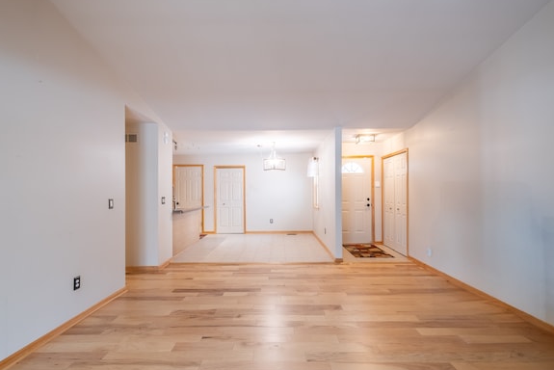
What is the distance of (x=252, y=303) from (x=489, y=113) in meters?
3.42

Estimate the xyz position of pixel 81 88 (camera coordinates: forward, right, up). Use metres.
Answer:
(2.46, -1.97, 0.97)

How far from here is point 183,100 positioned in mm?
3584

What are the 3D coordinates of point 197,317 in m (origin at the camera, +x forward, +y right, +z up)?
(2.37, -0.79, -1.31)

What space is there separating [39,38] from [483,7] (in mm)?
3857

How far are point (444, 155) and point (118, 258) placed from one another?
464 centimetres

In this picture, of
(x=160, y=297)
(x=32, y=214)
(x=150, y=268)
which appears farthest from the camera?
(x=150, y=268)

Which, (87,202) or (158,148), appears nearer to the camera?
(87,202)

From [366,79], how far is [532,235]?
2374 millimetres

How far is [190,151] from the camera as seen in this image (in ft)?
23.9

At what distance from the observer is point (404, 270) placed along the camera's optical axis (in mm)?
3965

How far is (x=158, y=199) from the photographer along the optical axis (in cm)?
392

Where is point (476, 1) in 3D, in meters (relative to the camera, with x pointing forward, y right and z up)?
(2.28, 1.75, 1.61)

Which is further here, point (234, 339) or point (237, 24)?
point (237, 24)

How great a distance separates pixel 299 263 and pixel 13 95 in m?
3.97

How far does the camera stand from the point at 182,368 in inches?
65.6

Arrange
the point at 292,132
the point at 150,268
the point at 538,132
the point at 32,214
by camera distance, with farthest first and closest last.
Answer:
1. the point at 292,132
2. the point at 150,268
3. the point at 538,132
4. the point at 32,214

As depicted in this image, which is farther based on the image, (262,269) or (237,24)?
(262,269)

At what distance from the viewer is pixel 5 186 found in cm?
171

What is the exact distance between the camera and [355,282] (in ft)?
11.0

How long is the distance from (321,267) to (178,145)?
461 cm

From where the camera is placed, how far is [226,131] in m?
4.67

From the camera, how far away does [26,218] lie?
73.1 inches
